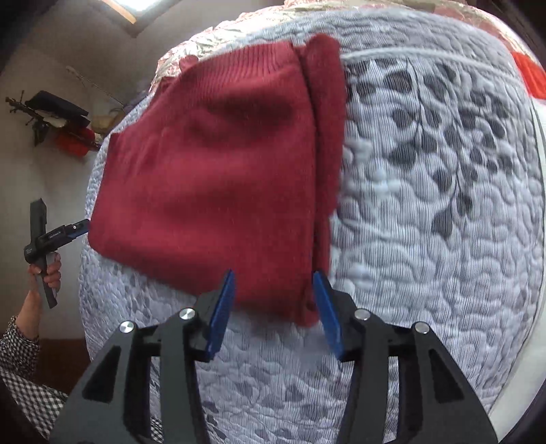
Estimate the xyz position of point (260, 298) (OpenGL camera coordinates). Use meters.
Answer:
(-0.012, -0.063, -0.172)

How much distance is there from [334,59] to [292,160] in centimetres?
11.4

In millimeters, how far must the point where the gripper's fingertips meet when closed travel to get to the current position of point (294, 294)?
37

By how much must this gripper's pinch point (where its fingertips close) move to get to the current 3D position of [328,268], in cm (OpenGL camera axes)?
(4.2, 0.2, -3.2)

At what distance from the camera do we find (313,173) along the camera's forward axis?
0.16 metres

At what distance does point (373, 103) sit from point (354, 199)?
8.6 centimetres

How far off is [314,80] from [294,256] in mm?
154

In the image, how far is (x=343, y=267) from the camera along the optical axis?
0.525 feet

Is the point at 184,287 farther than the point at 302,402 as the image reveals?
Yes

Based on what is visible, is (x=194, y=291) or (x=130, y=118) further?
(x=130, y=118)

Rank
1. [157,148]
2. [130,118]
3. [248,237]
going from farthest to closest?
[130,118] → [157,148] → [248,237]

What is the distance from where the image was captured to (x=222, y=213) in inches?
7.72

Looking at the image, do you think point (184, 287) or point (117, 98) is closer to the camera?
point (184, 287)

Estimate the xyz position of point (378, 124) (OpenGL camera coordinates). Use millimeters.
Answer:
(87, 83, -145)

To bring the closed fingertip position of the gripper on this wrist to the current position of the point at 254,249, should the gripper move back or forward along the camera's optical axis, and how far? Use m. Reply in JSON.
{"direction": "forward", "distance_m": 0.050}

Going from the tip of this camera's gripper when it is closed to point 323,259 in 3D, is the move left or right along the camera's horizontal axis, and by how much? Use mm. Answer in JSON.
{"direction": "right", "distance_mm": 37}

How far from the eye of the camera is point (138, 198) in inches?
10.86

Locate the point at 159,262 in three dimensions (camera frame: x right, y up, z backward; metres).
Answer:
(-0.142, -0.047, -0.229)

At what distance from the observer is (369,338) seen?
6.3cm

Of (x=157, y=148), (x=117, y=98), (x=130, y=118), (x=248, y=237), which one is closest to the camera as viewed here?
(x=248, y=237)

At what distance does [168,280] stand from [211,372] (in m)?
0.12

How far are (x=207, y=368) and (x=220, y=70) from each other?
0.36 m

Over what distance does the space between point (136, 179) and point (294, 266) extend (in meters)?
0.30

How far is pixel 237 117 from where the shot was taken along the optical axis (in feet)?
0.64

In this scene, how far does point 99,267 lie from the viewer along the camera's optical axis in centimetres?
33.9

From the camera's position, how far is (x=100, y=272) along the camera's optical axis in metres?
0.33

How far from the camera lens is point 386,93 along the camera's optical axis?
0.449 ft
